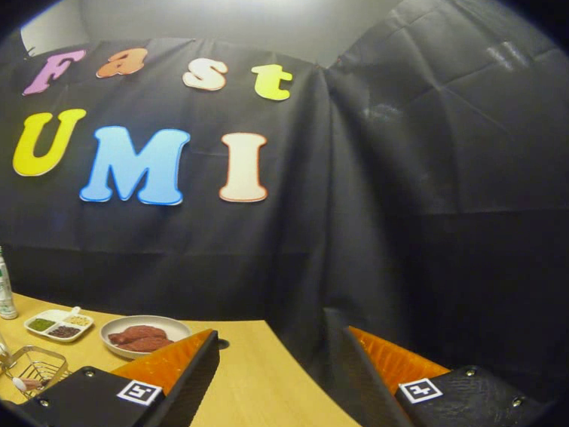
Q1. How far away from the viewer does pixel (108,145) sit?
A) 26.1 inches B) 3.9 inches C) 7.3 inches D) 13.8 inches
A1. A

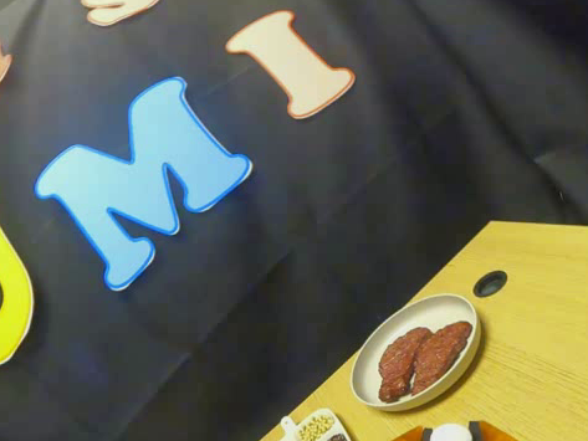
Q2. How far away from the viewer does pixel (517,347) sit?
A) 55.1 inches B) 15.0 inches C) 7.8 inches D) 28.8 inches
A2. B

